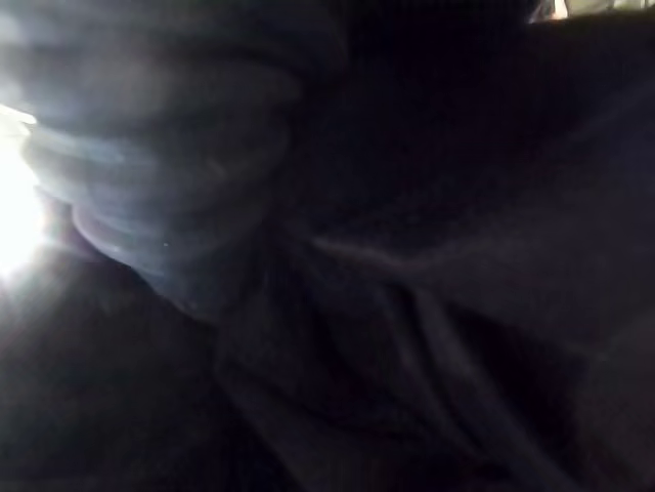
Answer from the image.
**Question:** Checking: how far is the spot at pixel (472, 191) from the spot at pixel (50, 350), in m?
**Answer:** About 0.096 metres apart.

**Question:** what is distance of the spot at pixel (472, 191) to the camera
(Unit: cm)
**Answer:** Estimated at 6.0 centimetres.

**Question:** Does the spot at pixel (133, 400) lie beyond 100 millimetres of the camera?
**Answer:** no

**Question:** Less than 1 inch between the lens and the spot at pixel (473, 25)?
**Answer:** no

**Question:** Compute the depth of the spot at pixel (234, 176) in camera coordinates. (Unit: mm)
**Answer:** Looks like 59 millimetres.

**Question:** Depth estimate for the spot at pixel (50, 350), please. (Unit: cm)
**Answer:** Looks like 6.8 centimetres.

